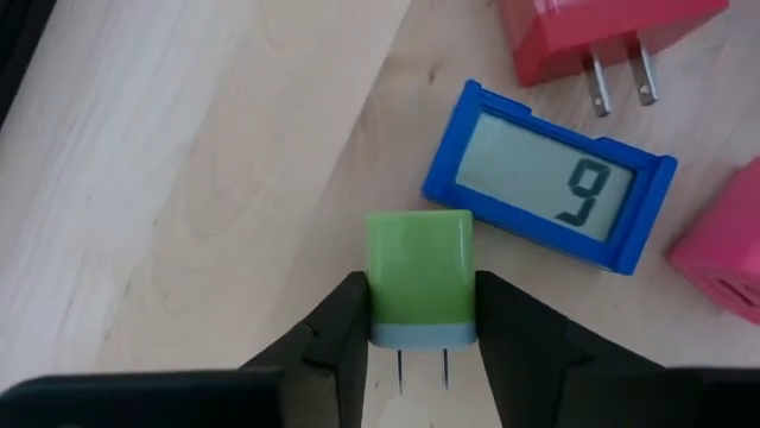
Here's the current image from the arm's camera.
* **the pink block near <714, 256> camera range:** 99 mm.
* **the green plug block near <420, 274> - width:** 26 mm.
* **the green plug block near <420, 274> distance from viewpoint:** 95 mm.
